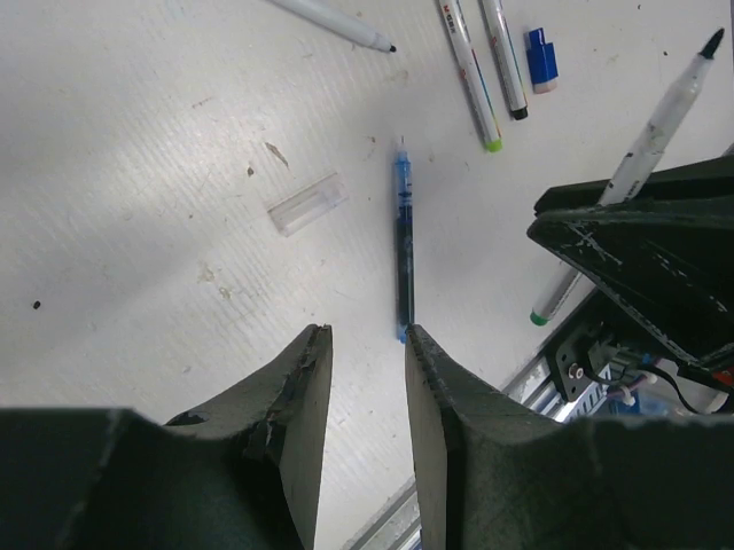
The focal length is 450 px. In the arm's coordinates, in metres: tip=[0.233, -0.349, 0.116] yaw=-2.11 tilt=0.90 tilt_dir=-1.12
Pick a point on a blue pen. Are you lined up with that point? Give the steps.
Blue pen: at (404, 180)
Where the gripper would land if lowered vertically: (261, 288)
Error right in the picture ≈ 0.083 m
Error up in the picture ≈ 0.056 m
Picture right, in the arm's axes = (cos(yaw), sin(yaw)) = (cos(-2.11), sin(-2.11)) = (-0.513, -0.858)
Picture up, in the arm's axes = (-sin(yaw), cos(yaw)) = (0.858, -0.513)
Move = error right × picture right + error up × picture up = 0.083 × (-0.513, -0.858) + 0.056 × (0.858, -0.513) = (0.005, -0.100) m
Target = tip + move = (0.233, -0.349) + (0.005, -0.100) = (0.238, -0.449) m
Length of the move = √(0.005² + (-0.100)²) = 0.100 m
Lined up (within 0.02 m)? 0.100 ≥ 0.02, so no
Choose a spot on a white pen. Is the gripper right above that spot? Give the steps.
White pen: at (643, 157)
Where the gripper would land if lowered vertically: (261, 288)
Error right in the picture ≈ 0.079 m
Error up in the picture ≈ 0.058 m
Picture right, in the arm's axes = (cos(yaw), sin(yaw)) = (cos(-2.11), sin(-2.11)) = (-0.513, -0.858)
Picture up, in the arm's axes = (-sin(yaw), cos(yaw)) = (0.858, -0.513)
Move = error right × picture right + error up × picture up = 0.079 × (-0.513, -0.858) + 0.058 × (0.858, -0.513) = (0.009, -0.098) m
Target = tip + move = (0.233, -0.349) + (0.009, -0.098) = (0.242, -0.447) m
Length of the move = √(0.009² + (-0.098)²) = 0.098 m
Lined up (within 0.02 m)? 0.098 ≥ 0.02, so no
